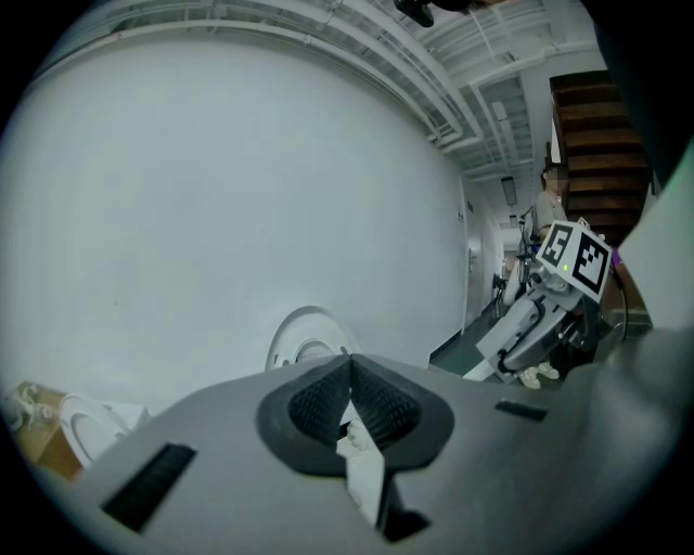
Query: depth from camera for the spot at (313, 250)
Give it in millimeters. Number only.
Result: 629
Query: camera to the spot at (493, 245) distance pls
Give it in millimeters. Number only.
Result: 2795
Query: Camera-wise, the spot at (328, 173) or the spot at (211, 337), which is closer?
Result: spot at (211, 337)
